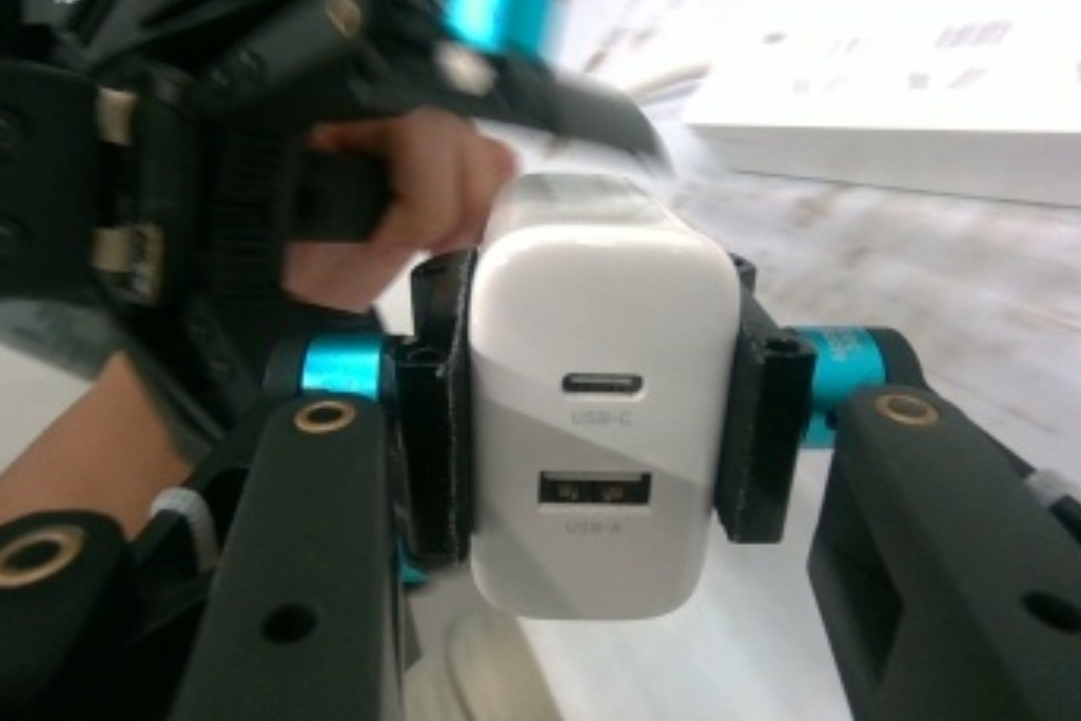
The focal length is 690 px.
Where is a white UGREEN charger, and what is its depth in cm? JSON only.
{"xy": [602, 330], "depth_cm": 8.4}
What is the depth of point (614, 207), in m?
0.091
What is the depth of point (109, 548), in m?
0.056
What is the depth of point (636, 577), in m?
0.095
